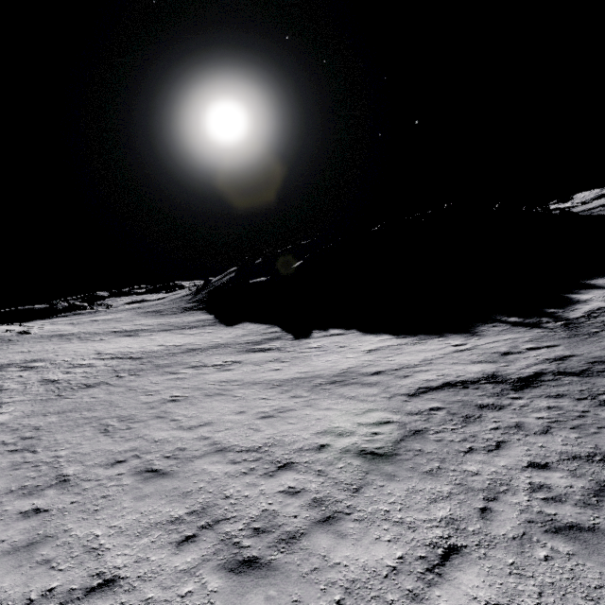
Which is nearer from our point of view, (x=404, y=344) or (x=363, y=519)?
(x=363, y=519)

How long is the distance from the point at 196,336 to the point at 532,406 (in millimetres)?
28074

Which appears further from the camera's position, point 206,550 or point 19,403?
point 19,403

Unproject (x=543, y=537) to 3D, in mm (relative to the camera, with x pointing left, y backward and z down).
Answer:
(-4250, -5344, 4150)

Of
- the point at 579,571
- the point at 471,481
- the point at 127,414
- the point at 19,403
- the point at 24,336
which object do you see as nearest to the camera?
the point at 579,571

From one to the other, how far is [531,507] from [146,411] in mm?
12653

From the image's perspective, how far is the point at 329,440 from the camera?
30.0 ft

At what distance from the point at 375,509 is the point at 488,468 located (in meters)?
3.11

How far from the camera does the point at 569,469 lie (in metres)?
6.96

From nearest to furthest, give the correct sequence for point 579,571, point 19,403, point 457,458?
point 579,571 → point 457,458 → point 19,403

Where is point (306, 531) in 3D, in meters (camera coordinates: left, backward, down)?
(-0.08, -5.87, 4.45)

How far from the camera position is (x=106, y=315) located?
6769cm

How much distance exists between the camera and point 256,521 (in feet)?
20.4

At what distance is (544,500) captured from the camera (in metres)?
6.14

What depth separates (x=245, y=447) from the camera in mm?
9078

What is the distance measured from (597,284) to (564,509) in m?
26.5

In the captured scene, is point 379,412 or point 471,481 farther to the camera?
point 379,412

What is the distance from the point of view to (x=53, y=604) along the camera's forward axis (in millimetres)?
4781

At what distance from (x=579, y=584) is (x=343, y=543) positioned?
3.55 metres

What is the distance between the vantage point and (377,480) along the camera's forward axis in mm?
7207

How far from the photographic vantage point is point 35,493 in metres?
7.50

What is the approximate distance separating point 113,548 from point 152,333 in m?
32.3

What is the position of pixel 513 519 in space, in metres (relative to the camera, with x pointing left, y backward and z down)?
(-4.03, -5.77, 4.14)
